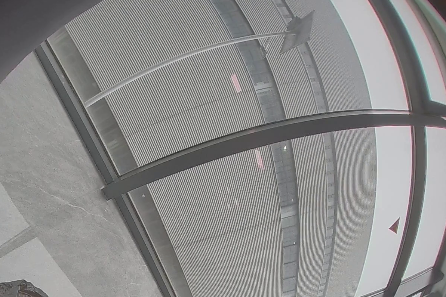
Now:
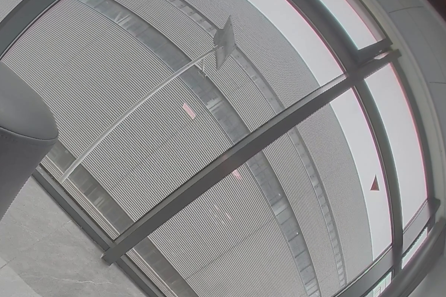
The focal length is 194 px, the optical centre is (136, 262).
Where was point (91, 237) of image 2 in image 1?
[96, 165]
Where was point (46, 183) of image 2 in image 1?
[64, 92]
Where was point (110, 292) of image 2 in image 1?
[100, 227]
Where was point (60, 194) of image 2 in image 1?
[76, 109]
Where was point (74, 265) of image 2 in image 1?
[70, 185]
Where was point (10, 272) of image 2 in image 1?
out of view
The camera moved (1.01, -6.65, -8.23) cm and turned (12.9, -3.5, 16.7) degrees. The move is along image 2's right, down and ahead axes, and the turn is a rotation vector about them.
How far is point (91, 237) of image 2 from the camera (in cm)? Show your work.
In image 1: (96, 165)
Lens distortion: too large to triangulate
Depth ≈ 108.1 cm
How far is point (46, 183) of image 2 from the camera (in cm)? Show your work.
In image 1: (64, 92)
Lens distortion: too large to triangulate
Depth ≈ 96.0 cm
